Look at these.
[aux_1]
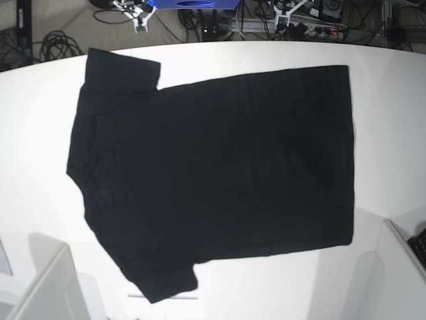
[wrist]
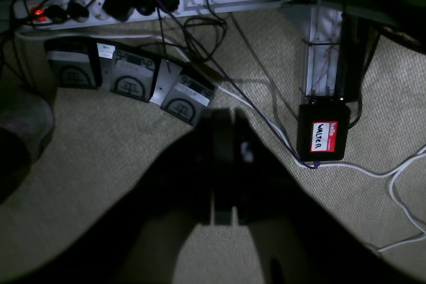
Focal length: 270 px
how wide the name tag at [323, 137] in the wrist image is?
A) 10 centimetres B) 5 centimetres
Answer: B
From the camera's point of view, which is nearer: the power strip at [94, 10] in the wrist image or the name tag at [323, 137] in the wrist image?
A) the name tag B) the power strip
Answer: B
